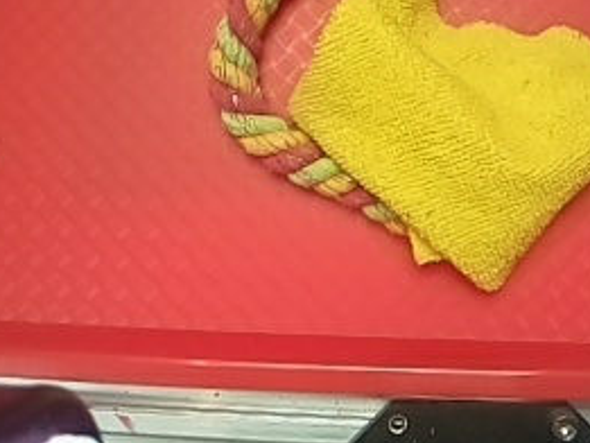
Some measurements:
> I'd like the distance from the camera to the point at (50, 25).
30.4 cm.
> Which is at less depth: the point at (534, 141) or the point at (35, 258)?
The point at (534, 141) is closest.
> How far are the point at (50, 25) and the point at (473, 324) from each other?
It comes to 20.5 cm.
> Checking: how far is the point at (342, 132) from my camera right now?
25.8 cm.
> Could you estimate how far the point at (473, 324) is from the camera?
Estimated at 27.8 cm.
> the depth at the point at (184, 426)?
Its depth is about 29.5 cm.
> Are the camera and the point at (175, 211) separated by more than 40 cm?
No.
